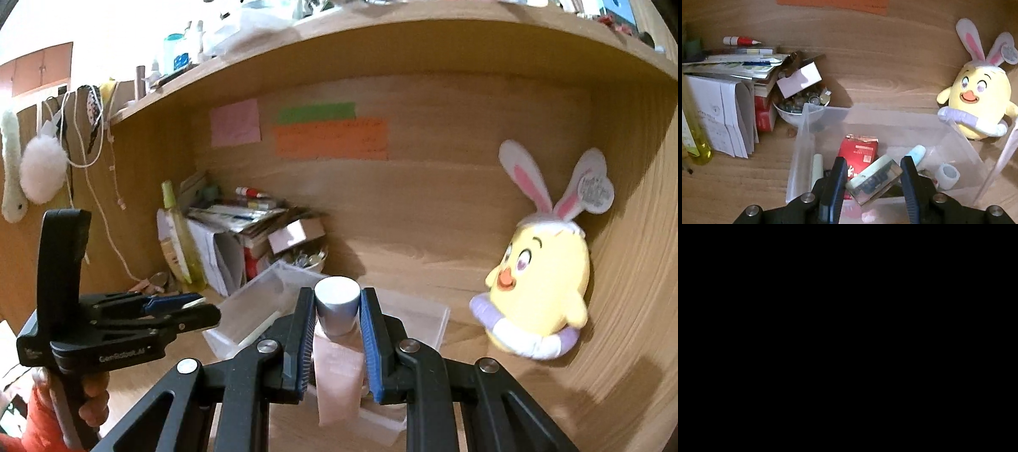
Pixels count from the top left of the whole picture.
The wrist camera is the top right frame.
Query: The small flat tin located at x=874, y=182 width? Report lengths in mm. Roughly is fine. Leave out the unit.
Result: 18
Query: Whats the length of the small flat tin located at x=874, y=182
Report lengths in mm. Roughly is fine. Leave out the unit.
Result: 34
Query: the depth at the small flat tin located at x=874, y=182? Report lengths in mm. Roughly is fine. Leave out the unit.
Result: 103
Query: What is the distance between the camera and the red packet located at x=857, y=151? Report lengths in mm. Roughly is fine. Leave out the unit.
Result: 278
